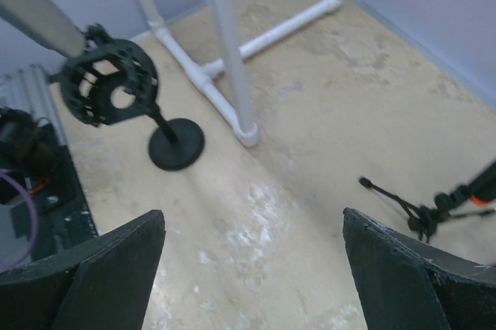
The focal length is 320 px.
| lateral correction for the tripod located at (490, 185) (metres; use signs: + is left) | -0.246 |
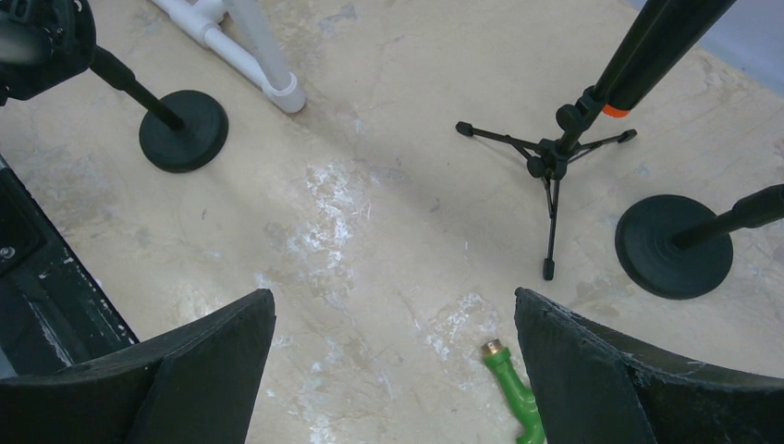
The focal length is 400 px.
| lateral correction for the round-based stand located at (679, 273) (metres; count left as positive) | -0.280 |
